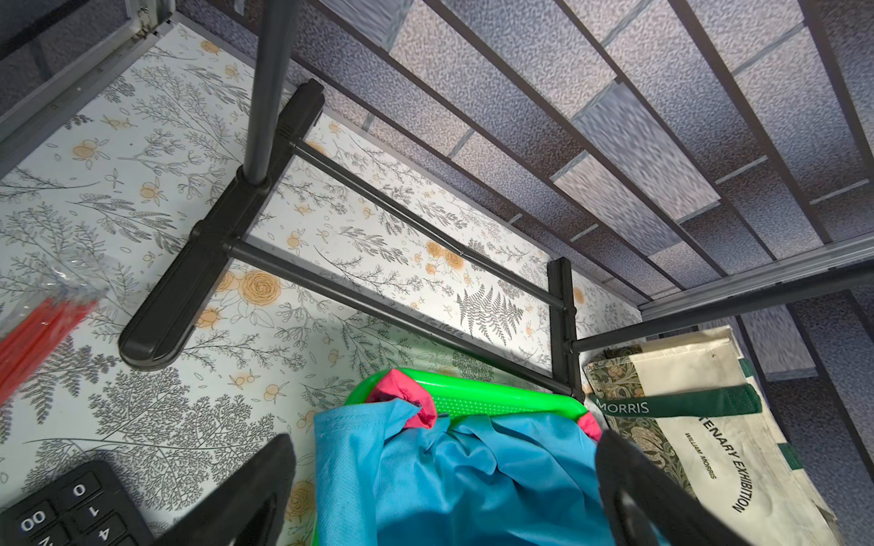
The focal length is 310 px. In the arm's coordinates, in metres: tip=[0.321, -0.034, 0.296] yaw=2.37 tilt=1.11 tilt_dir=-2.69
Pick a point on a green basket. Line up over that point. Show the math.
Green basket: at (462, 396)
Going straight down, the gripper lands at: (277, 458)
Offset right in the image ≈ 0.163 m
Offset up in the image ≈ 0.056 m
Image right, in the arm's axes = (cos(yaw), sin(yaw)) = (cos(2.37), sin(2.37)) = (-0.717, 0.697)
Image up, in the arm's axes = (-sin(yaw), cos(yaw)) = (-0.697, -0.717)
Move = offset right × image right + offset up × image up = 0.163 × (-0.717, 0.697) + 0.056 × (-0.697, -0.717) = (-0.156, 0.073) m
Goal = tip + move = (0.321, -0.034) + (-0.156, 0.073) = (0.165, 0.039) m
Distance to move = √((-0.156)² + 0.073²) = 0.172 m
Lined up before moving (within 0.02 m)? 0.172 ≥ 0.02, so no
